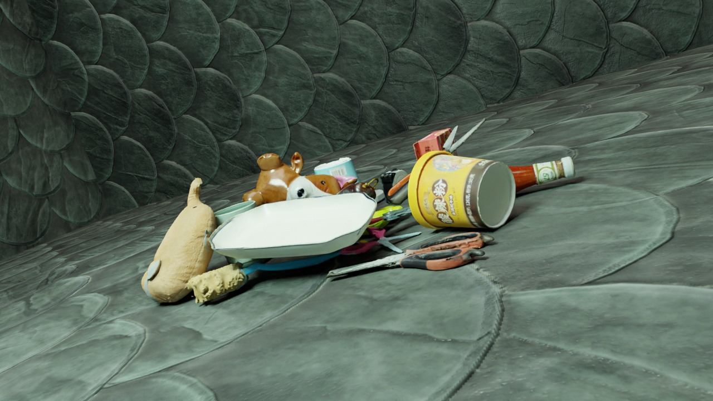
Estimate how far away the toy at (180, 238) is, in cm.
85.8
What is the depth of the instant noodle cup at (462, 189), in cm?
73.6
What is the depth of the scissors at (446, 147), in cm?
89.0
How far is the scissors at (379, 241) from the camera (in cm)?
78.0
